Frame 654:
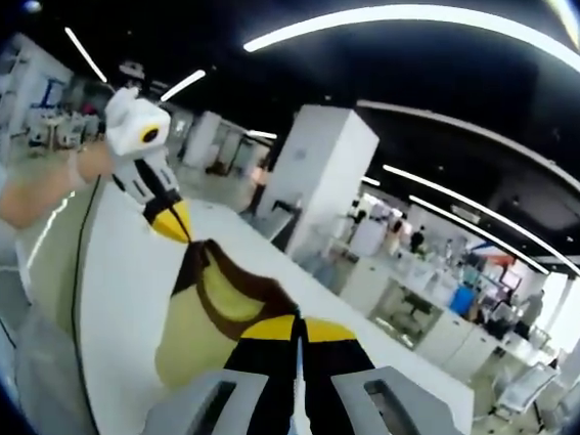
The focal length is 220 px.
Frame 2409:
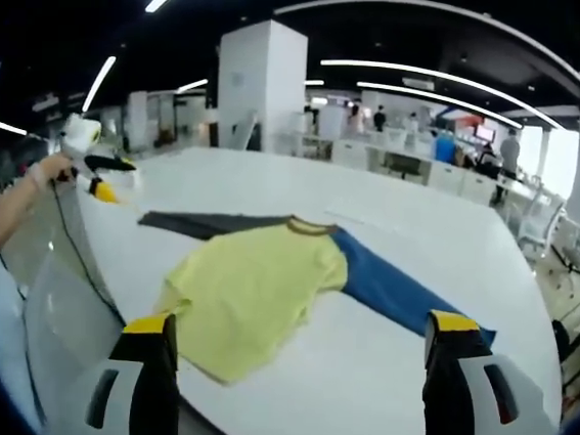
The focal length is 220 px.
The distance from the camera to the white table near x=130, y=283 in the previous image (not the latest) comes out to 0.57 m.
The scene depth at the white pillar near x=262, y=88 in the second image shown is 2.65 m.
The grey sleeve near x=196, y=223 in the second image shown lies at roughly 0.56 m from the camera.
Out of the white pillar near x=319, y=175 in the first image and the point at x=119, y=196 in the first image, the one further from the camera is the white pillar near x=319, y=175 in the first image.
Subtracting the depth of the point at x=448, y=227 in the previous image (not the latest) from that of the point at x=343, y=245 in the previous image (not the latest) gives -4.25 m.
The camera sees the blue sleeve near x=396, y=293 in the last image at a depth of 0.35 m.
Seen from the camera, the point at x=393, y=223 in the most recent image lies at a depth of 0.59 m.
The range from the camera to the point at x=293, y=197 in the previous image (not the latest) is 3.29 m.
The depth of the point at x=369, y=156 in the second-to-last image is 3.51 m.
